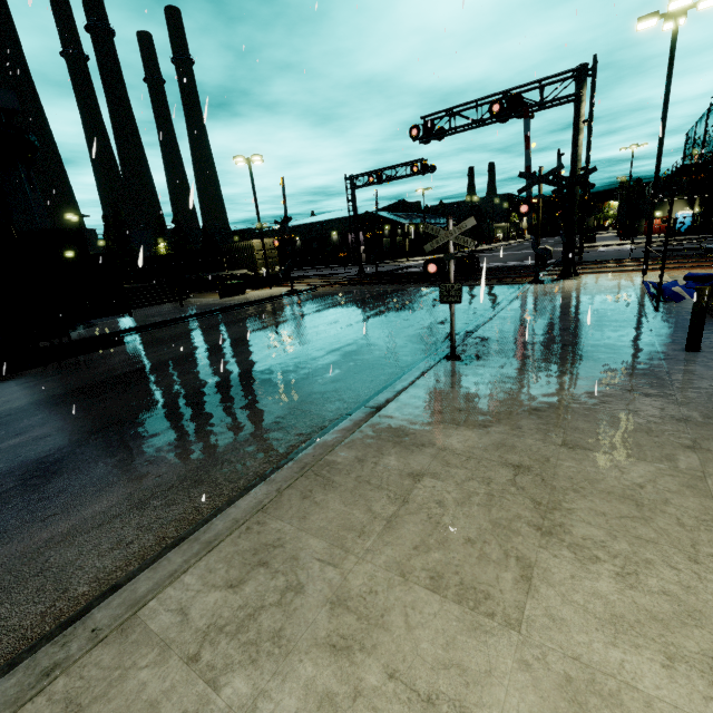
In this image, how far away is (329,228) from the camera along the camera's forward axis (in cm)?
6394

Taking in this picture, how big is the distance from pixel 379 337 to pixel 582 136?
13.6 m

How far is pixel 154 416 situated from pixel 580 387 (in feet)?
25.6

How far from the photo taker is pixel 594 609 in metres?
2.41

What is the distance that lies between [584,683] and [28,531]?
219 inches

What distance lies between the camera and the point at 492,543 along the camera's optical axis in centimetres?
302

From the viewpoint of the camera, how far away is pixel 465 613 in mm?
2482

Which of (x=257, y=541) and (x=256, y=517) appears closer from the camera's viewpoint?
(x=257, y=541)

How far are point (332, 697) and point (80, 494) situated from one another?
14.7 ft

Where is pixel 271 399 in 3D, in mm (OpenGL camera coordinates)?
(-1747, -879, -7309)

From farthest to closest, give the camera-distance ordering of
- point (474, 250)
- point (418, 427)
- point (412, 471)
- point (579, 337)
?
1. point (474, 250)
2. point (579, 337)
3. point (418, 427)
4. point (412, 471)

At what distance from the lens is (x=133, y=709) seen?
84.4 inches

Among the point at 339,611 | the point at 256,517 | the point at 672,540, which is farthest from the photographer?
the point at 256,517

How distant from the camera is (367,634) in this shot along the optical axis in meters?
2.42

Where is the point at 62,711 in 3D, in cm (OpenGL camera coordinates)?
(-179, -216, -217)

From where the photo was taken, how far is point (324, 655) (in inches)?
91.2

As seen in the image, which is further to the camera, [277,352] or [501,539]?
[277,352]

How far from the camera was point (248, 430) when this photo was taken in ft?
19.9

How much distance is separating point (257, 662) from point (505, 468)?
9.57 ft

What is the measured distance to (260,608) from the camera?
2.67m

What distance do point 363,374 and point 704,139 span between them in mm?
64371

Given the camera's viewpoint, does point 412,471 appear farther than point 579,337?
No

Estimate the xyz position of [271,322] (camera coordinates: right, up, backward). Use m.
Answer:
(-3.82, 1.52, -15.99)
